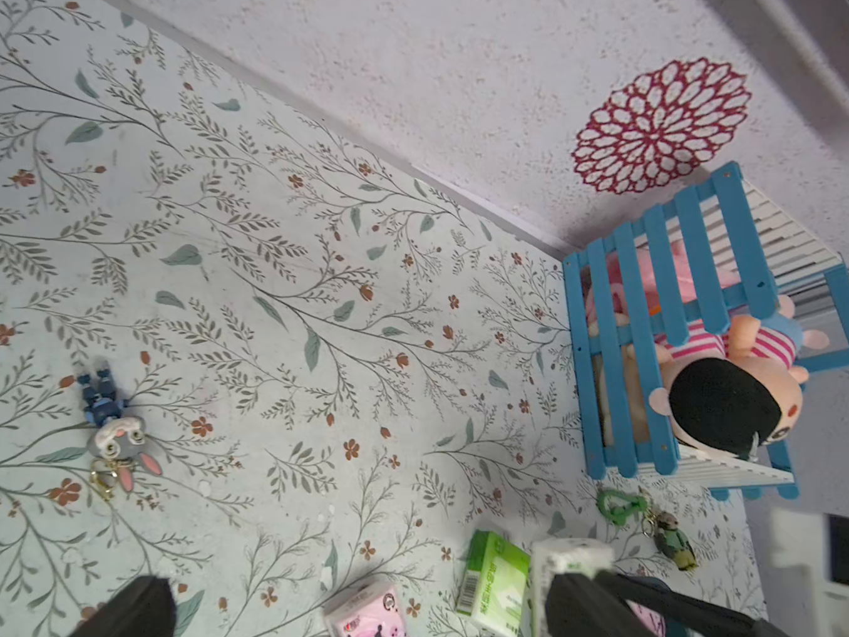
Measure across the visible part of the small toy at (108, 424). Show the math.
Real size ~ 7.5 cm
Edges: (94, 385), (132, 490)
Apparent size = sqrt((132 - 94)**2 + (490 - 385)**2) = 112 px
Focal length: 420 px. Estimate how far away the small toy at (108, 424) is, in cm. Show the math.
Depth = focal length * real size / apparent size = 420 * 7.5 / 112 = 28.1 cm
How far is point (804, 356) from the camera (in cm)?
58.4
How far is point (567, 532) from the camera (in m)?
0.475
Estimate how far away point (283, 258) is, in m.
0.398
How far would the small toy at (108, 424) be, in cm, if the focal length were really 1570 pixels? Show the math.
Depth = focal length * real size / apparent size = 1570 * 7.5 / 112 = 105.1 cm
